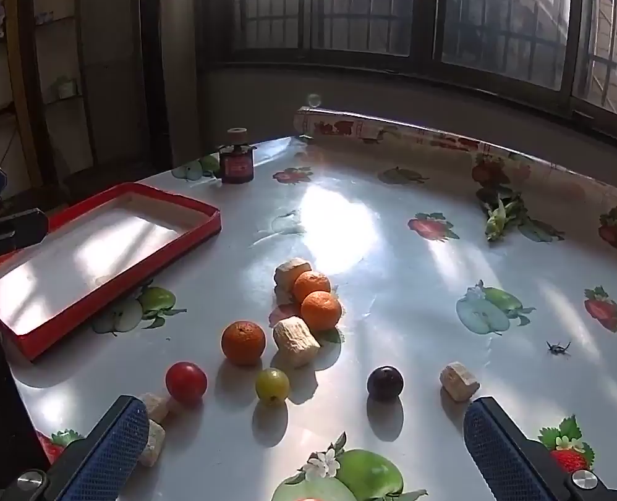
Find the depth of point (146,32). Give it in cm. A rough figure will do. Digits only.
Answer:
171
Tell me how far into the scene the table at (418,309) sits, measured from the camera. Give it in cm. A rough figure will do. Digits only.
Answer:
36
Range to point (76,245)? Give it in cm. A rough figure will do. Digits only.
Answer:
44
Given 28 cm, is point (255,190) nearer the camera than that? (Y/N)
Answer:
N
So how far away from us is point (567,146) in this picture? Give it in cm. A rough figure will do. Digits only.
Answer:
108
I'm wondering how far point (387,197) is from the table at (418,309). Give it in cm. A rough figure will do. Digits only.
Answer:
27
